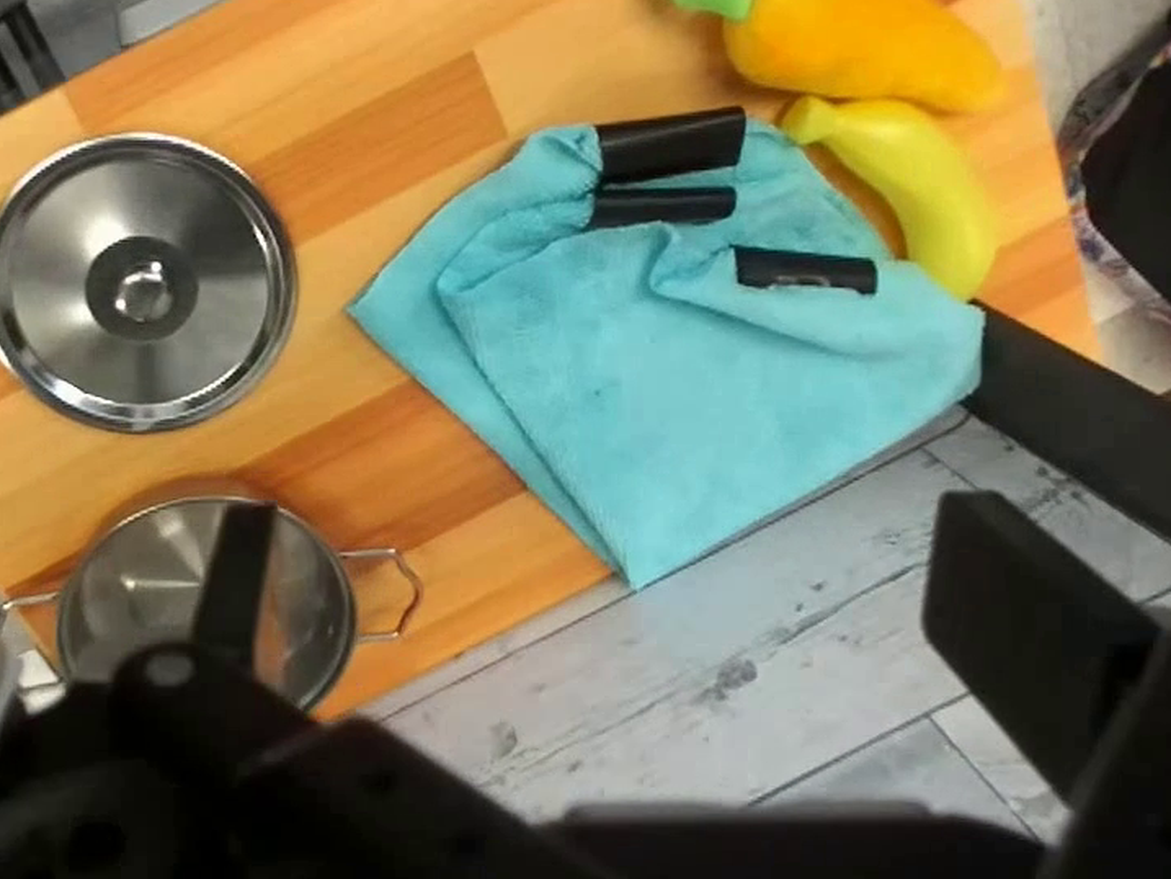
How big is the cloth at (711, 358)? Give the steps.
Real size ≈ 15.3 cm
Edges: (506, 163), (834, 476)
Size in the image = √((834 - 506)² + (476 - 163)²) = 453 px
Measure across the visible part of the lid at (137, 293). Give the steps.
Real size ≈ 9.6 cm
Edges: (137, 134), (137, 430)
Size in the image = 430 - 134 = 296 px
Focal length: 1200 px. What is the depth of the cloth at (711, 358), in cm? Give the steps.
Depth = focal length × real size / size in the image = 1200 × 15.3 / 453 = 40.5 cm
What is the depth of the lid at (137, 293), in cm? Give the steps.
Depth = focal length × real size / size in the image = 1200 × 9.6 / 296 = 38.9 cm
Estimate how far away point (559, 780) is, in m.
0.368
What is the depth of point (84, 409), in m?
0.392
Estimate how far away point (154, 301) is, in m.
0.387
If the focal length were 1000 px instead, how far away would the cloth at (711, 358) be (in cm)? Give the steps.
Depth = focal length × real size / size in the image = 1000 × 15.3 / 453 = 33.8 cm
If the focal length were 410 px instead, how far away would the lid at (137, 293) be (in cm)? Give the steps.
Depth = focal length × real size / size in the image = 410 × 9.6 / 296 = 13.3 cm
